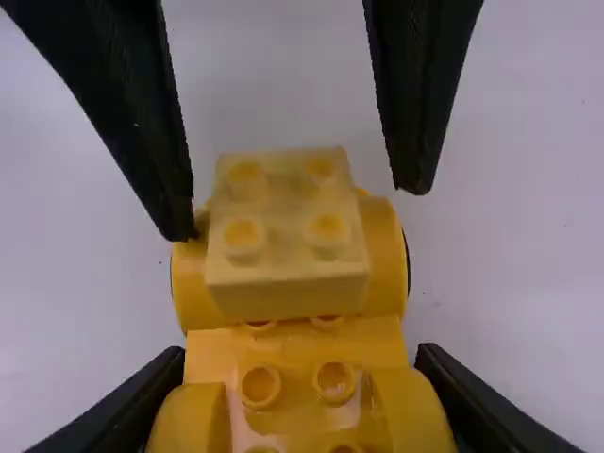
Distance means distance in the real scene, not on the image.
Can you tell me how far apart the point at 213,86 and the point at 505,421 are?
0.162 meters

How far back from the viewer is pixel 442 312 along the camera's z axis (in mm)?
108

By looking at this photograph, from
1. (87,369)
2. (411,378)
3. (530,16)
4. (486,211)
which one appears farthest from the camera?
(530,16)

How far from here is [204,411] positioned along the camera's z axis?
0.071 metres

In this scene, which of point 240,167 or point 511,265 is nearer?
point 240,167

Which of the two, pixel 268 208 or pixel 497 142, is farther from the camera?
pixel 497 142

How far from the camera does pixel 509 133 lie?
0.146 m

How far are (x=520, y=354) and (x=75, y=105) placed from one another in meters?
0.195

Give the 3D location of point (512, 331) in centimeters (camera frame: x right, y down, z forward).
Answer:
(6.0, 2.9, 10.5)

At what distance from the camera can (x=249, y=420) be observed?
3.08 inches

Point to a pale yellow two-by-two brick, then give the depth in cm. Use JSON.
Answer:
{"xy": [288, 210], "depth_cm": 8.1}

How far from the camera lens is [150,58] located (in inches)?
2.97

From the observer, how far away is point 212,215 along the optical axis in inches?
3.19

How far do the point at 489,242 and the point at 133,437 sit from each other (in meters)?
0.111

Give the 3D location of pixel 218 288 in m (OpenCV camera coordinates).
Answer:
(-0.017, 0.012, 0.075)

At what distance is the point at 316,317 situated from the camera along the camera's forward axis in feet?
0.283

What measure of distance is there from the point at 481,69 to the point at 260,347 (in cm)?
16.0

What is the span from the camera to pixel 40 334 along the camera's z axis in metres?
0.108
